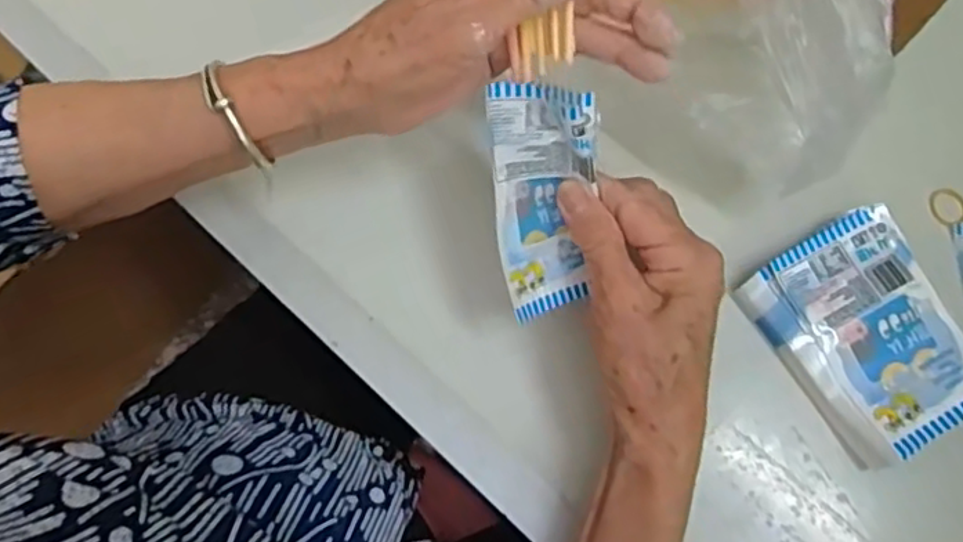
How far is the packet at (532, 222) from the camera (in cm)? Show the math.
Edges: (532, 82), (552, 310)
Actual size ≈ 10.2 cm
Apparent size = √((552 − 532)² + (310 − 82)²) = 229 px
Focal length ≈ 770 px
Distance = focal length × actual size ÷ apparent size = 770 × 10.2 ÷ 229 = 34.3 cm
